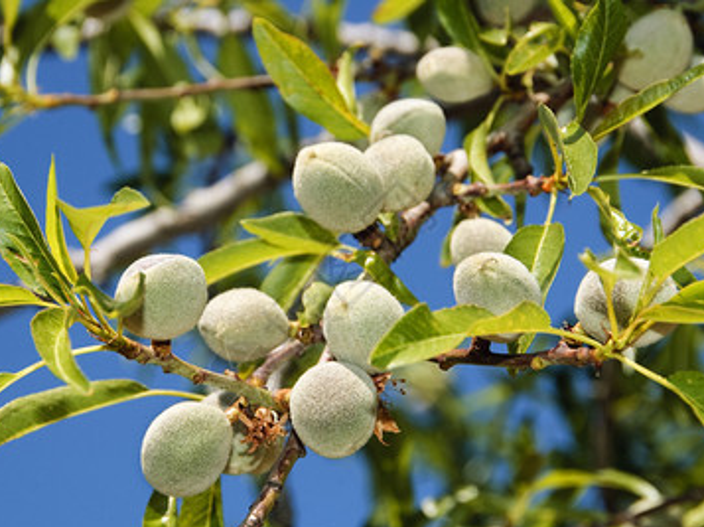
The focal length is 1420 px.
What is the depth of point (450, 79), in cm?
52.8
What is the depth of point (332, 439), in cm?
40.4
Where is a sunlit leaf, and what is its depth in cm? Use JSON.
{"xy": [46, 413], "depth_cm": 42.8}
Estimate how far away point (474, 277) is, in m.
0.404
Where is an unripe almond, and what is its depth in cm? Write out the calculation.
Location: (622, 304)
Endpoints: (576, 302), (671, 297)
Span in pixels = √((671 - 576)² + (302 - 297)²) = 95 px
Actual span ≈ 2.8 cm
Distance = focal length · actual span / span in pixels = 1420 · 2.8 / 95 = 41.9 cm
